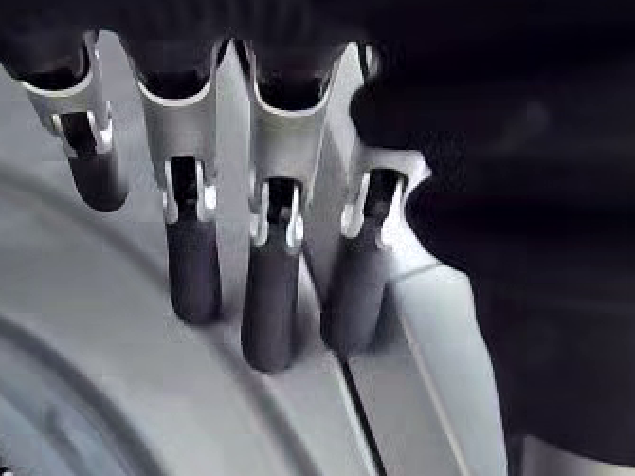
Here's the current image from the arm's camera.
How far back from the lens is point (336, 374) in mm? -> Looks like 169 mm.
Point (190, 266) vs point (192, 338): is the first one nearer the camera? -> yes
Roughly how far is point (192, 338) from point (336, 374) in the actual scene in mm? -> Close to 47 mm.
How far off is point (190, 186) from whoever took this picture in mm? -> Close to 135 mm.
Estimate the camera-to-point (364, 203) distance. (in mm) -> Depth: 129 mm.
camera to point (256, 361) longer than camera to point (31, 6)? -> yes
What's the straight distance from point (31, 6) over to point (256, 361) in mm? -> That's roughly 121 mm.
